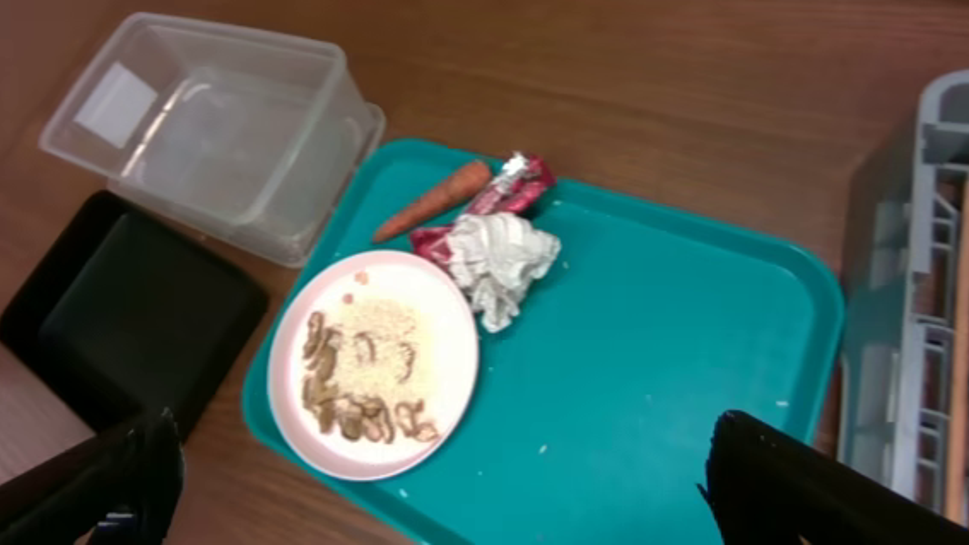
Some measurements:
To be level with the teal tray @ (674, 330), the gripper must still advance 274 mm.
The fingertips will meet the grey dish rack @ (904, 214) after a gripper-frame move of 266 mm to the right, 50 mm down and 225 mm forward.
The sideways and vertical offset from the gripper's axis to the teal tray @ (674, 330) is 170 mm to the right and 163 mm down.
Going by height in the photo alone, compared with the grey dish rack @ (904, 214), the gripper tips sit lower.
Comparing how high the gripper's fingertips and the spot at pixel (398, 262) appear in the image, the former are lower.
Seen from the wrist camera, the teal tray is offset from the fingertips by 170 mm to the right.
